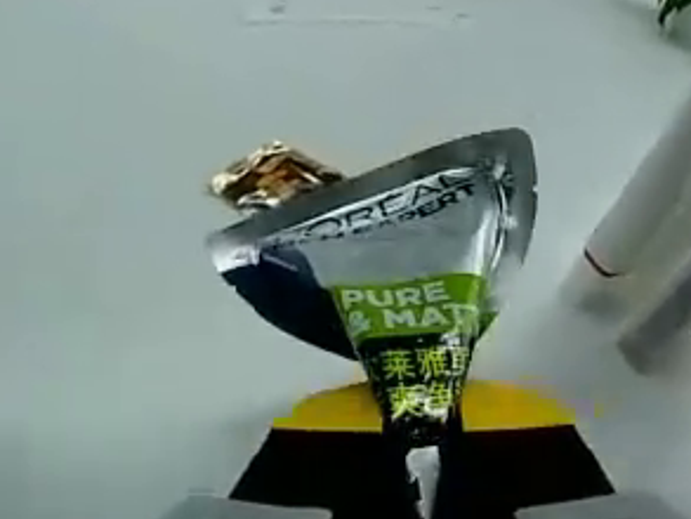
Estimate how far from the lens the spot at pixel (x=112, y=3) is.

41.5cm

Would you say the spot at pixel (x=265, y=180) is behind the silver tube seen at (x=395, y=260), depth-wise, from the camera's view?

Yes

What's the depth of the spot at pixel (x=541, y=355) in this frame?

25.4cm

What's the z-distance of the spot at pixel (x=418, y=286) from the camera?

11.5cm

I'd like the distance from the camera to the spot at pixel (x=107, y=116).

31.2cm

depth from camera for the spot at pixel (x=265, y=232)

14.2cm

